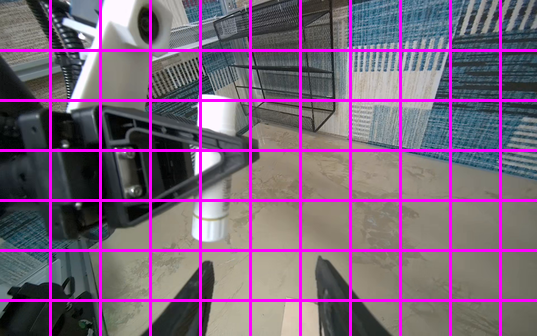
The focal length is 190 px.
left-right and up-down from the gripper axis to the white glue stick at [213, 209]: 0.03 m to the left / 0.01 m up.
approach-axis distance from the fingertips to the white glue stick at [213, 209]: 0.04 m.
